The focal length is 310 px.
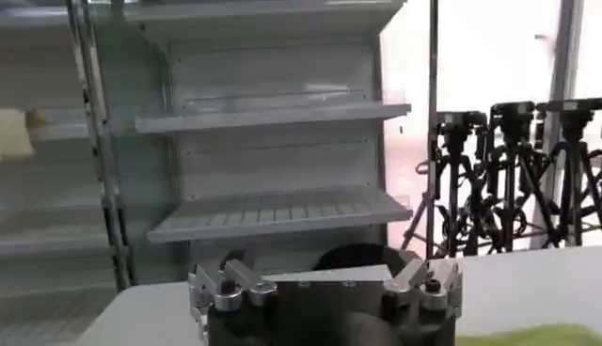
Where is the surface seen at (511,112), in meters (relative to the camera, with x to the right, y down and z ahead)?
(0.831, -0.256, 1.222)

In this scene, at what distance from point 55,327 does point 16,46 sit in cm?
101.1

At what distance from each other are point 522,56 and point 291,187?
140.8 cm

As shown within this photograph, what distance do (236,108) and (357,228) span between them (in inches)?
29.82

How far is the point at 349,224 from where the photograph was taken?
106.7 cm

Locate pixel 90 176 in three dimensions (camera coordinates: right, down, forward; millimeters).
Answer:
(-905, -3, 1321)

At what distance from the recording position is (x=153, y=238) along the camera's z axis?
1.019 meters

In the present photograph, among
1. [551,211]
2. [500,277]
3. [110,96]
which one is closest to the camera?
[500,277]

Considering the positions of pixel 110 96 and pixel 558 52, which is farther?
pixel 558 52

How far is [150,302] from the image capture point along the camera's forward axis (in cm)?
52.2

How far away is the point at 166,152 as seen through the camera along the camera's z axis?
4.211 feet

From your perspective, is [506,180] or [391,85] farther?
[391,85]

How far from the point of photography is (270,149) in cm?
136.2

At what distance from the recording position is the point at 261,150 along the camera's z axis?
1359 mm

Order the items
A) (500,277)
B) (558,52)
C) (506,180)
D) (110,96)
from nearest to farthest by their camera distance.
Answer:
(500,277)
(110,96)
(506,180)
(558,52)

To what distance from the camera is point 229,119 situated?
0.973 metres

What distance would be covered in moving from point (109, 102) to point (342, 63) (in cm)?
91.7

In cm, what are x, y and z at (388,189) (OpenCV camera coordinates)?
(40.8, 5.9, 145.6)

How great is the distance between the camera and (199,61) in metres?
1.300

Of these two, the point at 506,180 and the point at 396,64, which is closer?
the point at 506,180

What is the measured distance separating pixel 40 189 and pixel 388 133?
5.036ft

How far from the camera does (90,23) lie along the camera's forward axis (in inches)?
31.77

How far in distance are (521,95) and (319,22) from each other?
1.262 metres
